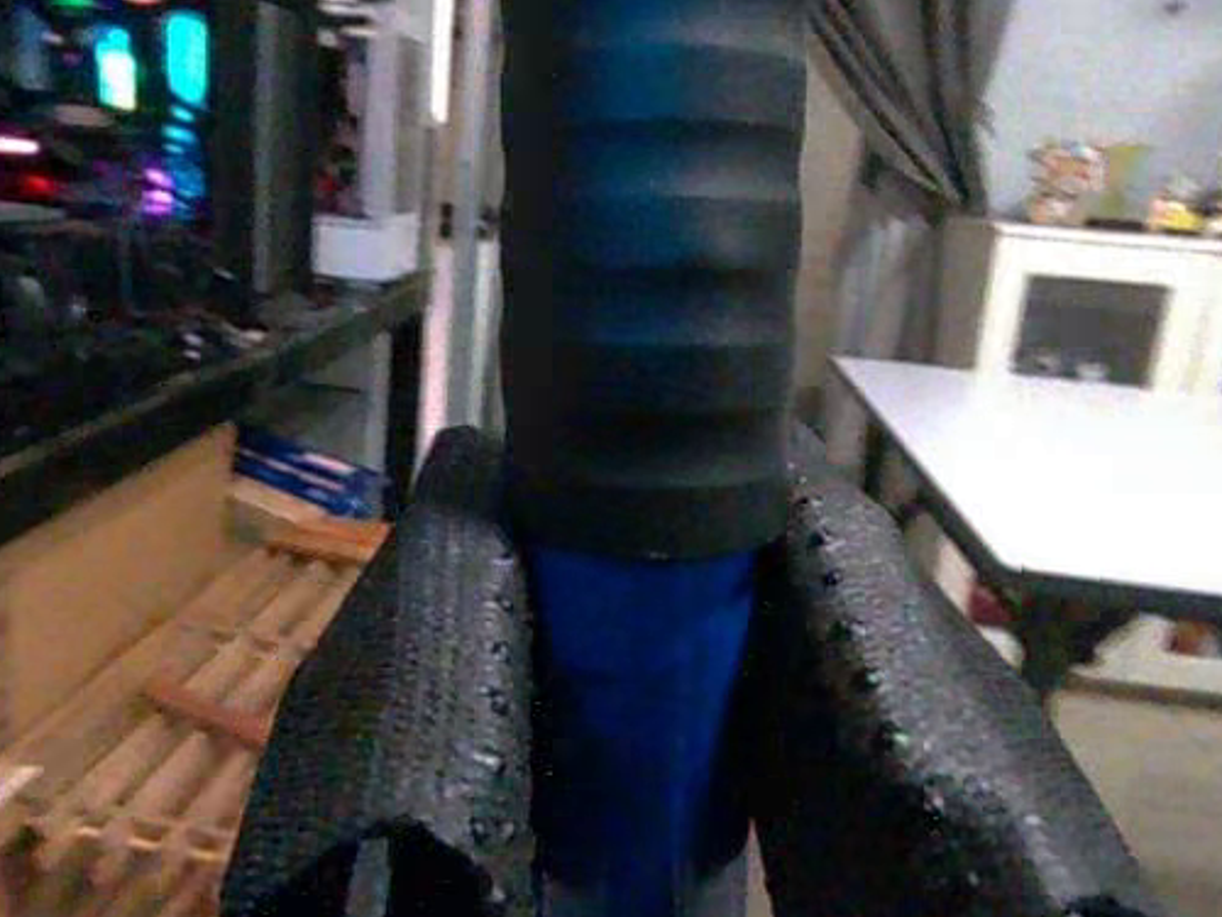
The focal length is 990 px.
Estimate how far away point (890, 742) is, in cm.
5.8
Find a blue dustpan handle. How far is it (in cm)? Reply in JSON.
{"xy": [641, 167], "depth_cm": 6.5}
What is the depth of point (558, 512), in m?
0.070
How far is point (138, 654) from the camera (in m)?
0.907
